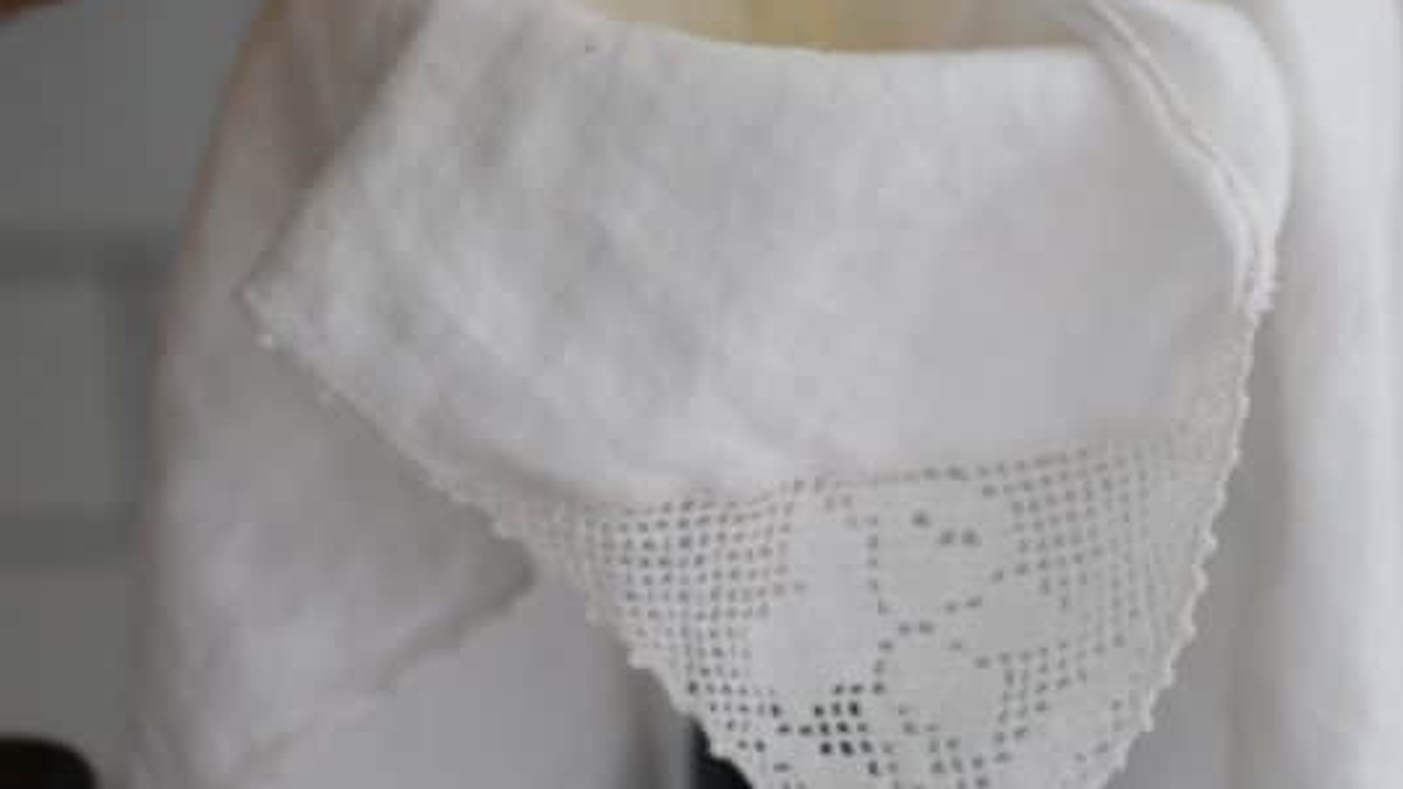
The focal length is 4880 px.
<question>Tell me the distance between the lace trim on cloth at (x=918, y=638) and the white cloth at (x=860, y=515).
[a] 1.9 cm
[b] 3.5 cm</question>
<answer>a</answer>
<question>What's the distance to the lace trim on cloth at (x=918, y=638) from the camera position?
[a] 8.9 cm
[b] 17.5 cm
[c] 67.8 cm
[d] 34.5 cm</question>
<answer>c</answer>
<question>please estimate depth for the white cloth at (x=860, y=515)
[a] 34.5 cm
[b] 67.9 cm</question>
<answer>b</answer>
